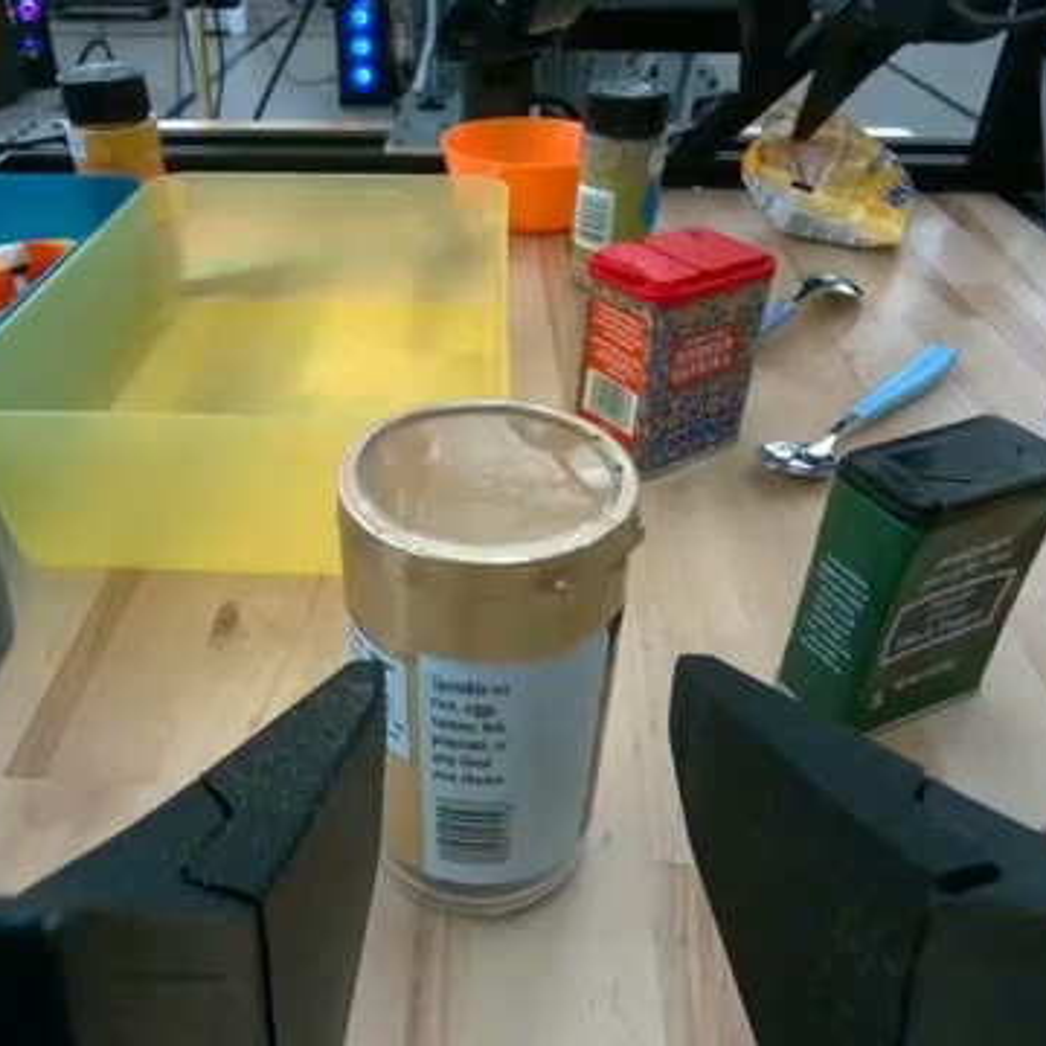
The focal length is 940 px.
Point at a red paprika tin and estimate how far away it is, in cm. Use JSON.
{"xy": [678, 280], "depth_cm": 33.9}
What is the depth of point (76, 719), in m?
0.28
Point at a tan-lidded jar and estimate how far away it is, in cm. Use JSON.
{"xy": [489, 527], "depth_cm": 17.3}
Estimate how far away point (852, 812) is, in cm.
6.8
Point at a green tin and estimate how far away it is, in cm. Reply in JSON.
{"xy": [942, 495], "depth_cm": 22.7}
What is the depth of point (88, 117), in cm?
48.6
